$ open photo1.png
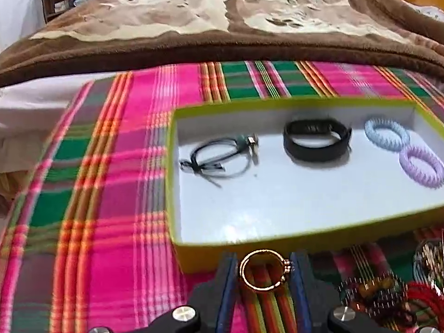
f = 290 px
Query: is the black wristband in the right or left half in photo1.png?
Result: Right.
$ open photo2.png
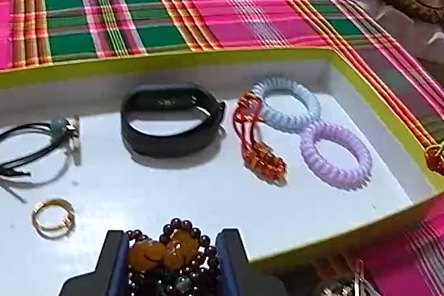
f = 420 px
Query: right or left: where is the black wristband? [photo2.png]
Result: Left.
